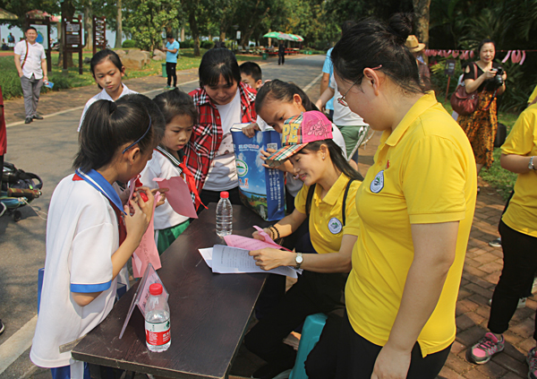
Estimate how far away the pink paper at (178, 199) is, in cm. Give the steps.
Edge pixels: (153, 178), (197, 217)
True span ≈ 34.8 cm
Apparent span = √((197 − 153)² + (217 − 178)²) = 59 px
Focal length ≈ 390 px
Distance = focal length × true span / apparent span = 390 × 34.8 / 59 = 230.0 cm
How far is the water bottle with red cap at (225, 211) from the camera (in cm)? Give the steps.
Edge pixels: (224, 191), (224, 236)
True span ≈ 30.0 cm
Apparent span = 236 − 191 = 45 px
Distance = focal length × true span / apparent span = 390 × 30.0 / 45 = 260.0 cm
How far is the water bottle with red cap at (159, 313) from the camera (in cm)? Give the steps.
Edge pixels: (155, 283), (158, 352)
True span ≈ 25.9 cm
Apparent span = √((158 − 155)² + (352 − 283)²) = 69 px
Distance = focal length × true span / apparent span = 390 × 25.9 / 69 = 146.4 cm
